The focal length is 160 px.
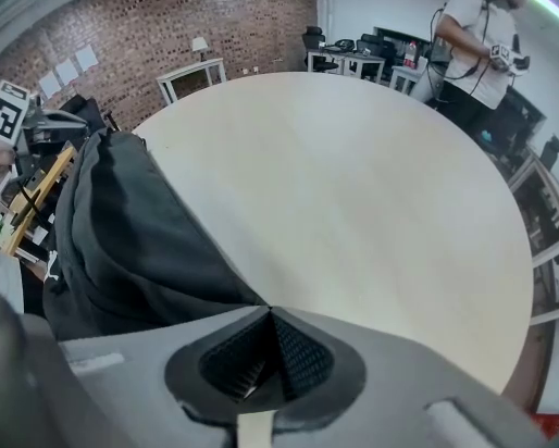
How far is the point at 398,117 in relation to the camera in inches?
12.47

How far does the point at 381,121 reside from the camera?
11.78 inches

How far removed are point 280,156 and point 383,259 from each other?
18.9cm

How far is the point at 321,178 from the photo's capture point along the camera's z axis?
20.4cm

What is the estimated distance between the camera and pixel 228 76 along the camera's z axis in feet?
7.389

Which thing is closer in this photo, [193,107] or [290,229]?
[290,229]

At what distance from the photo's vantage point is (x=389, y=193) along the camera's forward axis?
191 mm

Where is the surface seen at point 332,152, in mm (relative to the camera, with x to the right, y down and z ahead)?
(81, -108, 234)

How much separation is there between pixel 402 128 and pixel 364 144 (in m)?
0.152

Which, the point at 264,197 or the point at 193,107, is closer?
the point at 264,197

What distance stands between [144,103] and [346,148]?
119.23 inches

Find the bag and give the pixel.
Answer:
(128, 238)

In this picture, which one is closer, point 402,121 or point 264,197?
point 264,197

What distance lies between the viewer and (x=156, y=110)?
1867mm

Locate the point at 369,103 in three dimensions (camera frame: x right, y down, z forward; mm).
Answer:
(241, -320, 352)

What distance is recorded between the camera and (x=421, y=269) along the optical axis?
141 mm

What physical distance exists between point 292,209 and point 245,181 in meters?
0.075

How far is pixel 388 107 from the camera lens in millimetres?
351
